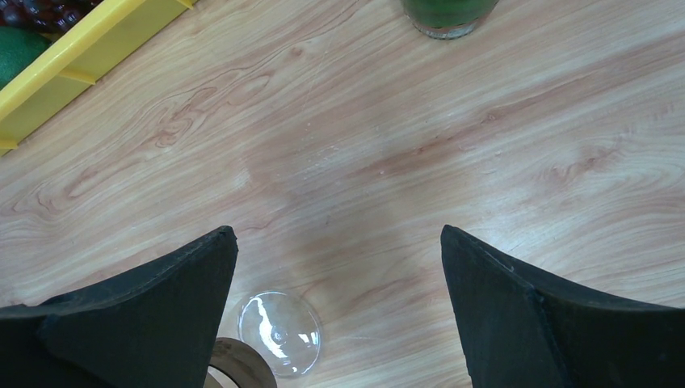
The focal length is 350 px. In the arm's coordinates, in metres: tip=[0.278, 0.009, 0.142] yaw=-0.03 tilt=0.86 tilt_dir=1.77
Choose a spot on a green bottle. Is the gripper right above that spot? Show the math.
Green bottle: pixel (446, 19)
Where the gripper would land: (376, 206)
Error right in the picture ≈ 0.052 m
Error up in the picture ≈ 0.117 m
Picture right, in the arm's axes = (cos(yaw), sin(yaw)) = (cos(-0.03), sin(-0.03)) = (1.000, -0.030)
Picture up, in the arm's axes = (-sin(yaw), cos(yaw)) = (0.030, 1.000)
Move = error right × picture right + error up × picture up = 0.052 × (1.000, -0.030) + 0.117 × (0.030, 1.000) = (0.056, 0.115) m
New position = tip + move = (0.278, 0.009) + (0.056, 0.115) = (0.334, 0.124) m
Length of the move = √(0.056² + 0.115²) = 0.128 m
Lined up (within 0.02 m)? 0.128 ≥ 0.02, so no
